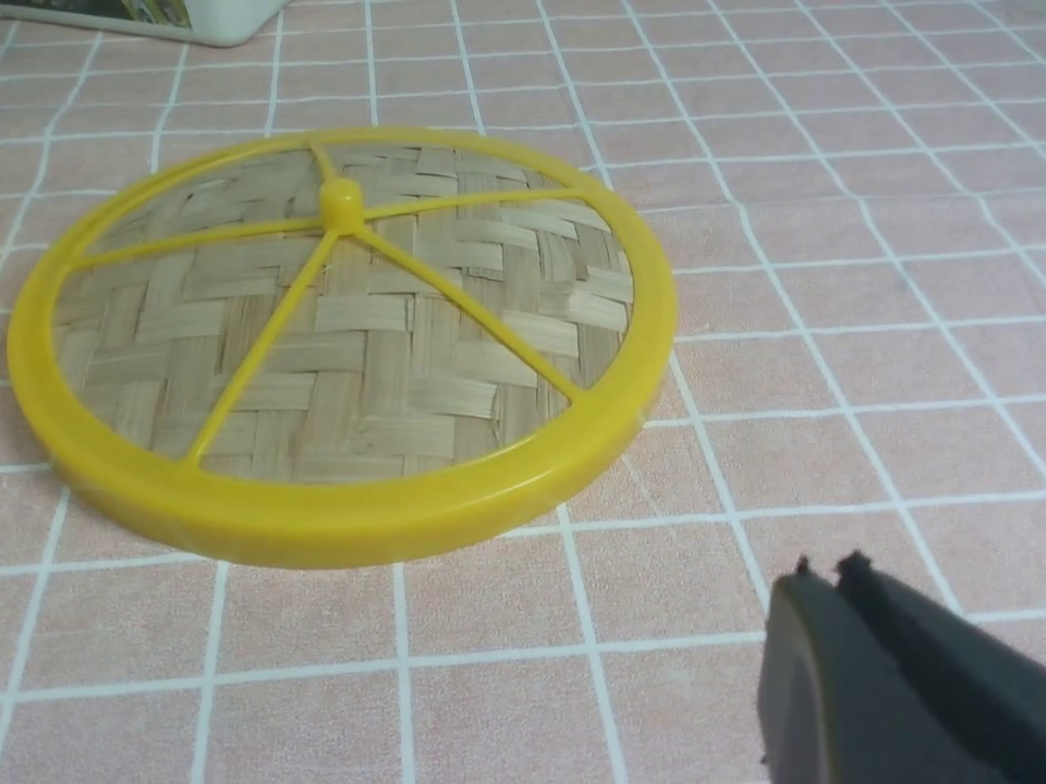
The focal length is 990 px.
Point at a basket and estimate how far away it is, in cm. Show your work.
Location: (340, 335)
Edges: (14, 389), (675, 307)
Size in the image = √((675 − 14)² + (389 − 307)²) = 666 px
True size ≈ 20.9 cm
Distance from the camera = focal length × true size ÷ size in the image = 990 × 20.9 ÷ 666 = 31.1 cm
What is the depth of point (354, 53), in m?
0.51
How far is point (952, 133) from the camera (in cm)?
43.8
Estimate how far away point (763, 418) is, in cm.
31.1
